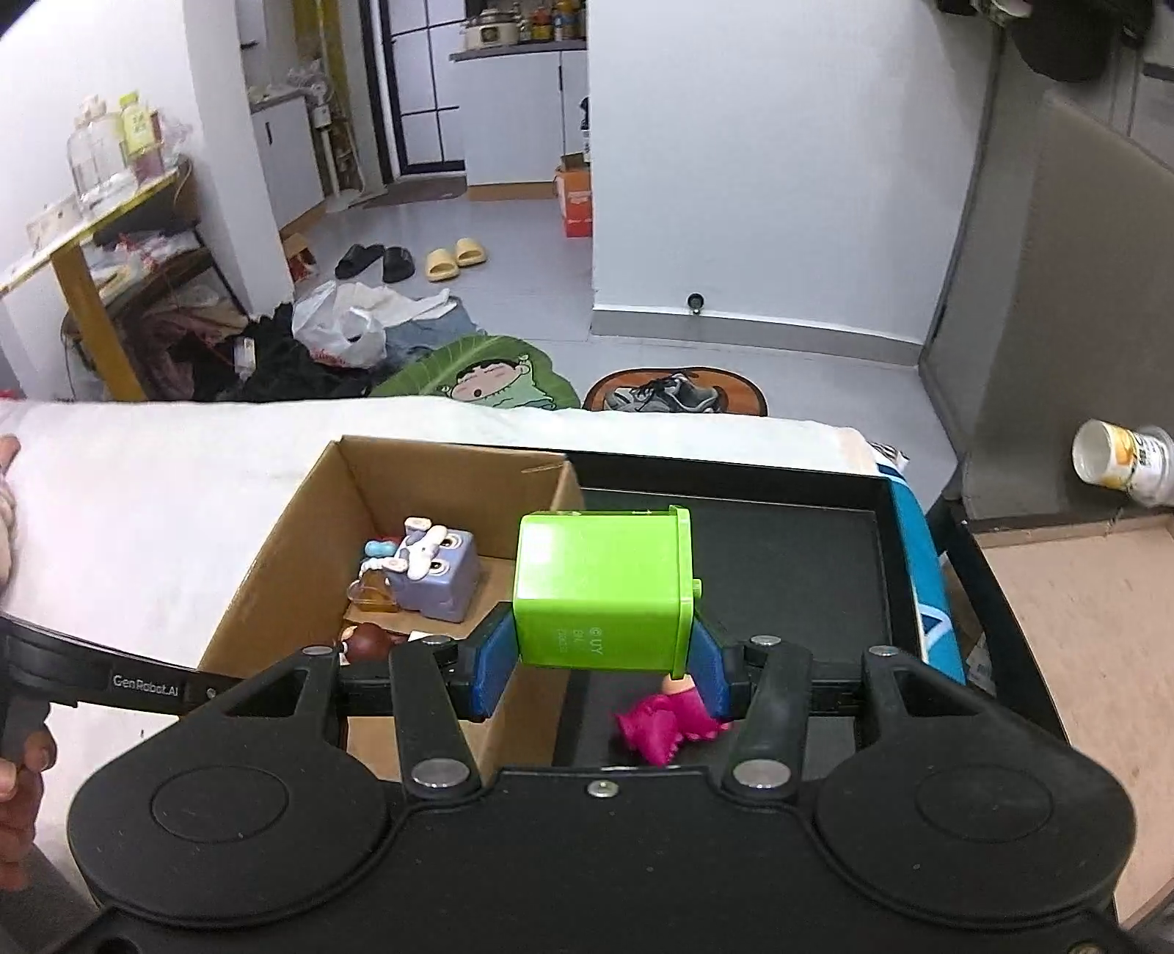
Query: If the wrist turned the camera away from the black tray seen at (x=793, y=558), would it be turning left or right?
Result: left
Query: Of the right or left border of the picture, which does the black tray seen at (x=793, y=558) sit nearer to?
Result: right
